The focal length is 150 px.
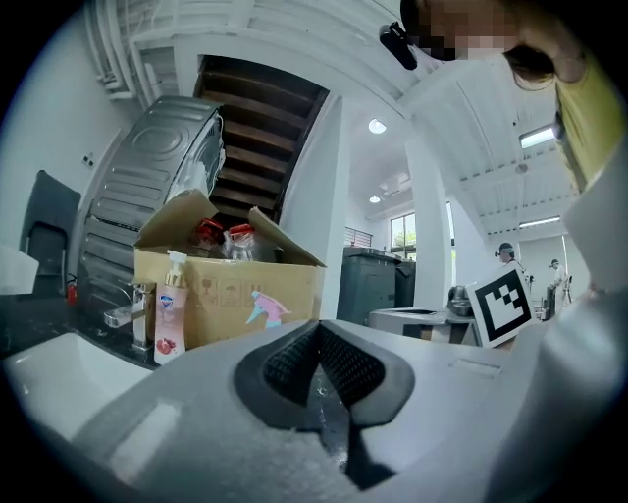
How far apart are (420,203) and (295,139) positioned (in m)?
1.445

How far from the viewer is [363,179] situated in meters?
5.475

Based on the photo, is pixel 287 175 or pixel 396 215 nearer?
pixel 287 175

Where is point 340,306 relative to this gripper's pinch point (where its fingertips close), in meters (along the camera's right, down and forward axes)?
(0.155, 0.325, 0.837)

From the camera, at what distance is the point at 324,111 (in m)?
1.328

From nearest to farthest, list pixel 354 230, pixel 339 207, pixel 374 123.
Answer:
pixel 339 207, pixel 374 123, pixel 354 230

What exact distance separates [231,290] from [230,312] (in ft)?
0.198

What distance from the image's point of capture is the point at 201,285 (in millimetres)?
302

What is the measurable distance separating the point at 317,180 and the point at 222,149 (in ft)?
2.618

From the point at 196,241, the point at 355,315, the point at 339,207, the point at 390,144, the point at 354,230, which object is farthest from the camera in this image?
the point at 354,230

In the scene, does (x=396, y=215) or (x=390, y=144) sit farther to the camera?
(x=396, y=215)

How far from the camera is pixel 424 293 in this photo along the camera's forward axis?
3.209 feet

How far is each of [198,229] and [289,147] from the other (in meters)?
1.341

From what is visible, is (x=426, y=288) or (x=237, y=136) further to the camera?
(x=237, y=136)

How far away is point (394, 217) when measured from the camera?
23.352ft

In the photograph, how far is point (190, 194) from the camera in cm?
32.5

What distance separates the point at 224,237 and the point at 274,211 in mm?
1453

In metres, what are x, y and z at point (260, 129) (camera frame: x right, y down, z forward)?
(-0.595, -1.300, 1.288)

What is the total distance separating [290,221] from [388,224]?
24.174ft

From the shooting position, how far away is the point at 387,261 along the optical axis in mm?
1028

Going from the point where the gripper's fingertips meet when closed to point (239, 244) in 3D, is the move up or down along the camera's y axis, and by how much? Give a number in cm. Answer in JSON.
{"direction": "up", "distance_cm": 7.6}

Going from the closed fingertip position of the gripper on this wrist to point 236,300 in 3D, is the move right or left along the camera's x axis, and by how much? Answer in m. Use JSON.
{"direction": "left", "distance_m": 0.204}

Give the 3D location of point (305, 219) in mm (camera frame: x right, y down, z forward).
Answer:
(-79, -237, 1156)

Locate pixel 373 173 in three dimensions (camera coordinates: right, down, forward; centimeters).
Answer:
(219.9, -290.4, 508.7)

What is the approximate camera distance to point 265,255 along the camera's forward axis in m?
0.652

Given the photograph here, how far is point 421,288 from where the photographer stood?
1010mm

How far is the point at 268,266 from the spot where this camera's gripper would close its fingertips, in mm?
282
